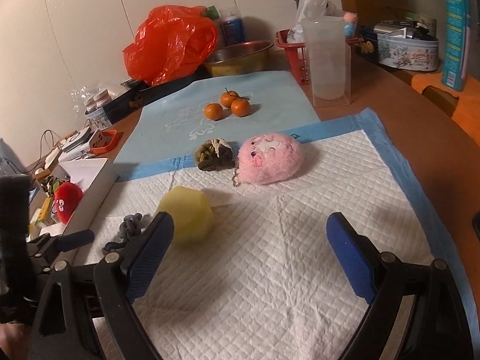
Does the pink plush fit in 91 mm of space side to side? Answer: Yep
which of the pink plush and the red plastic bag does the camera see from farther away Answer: The red plastic bag
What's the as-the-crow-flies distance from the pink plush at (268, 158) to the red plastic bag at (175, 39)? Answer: ~416 mm
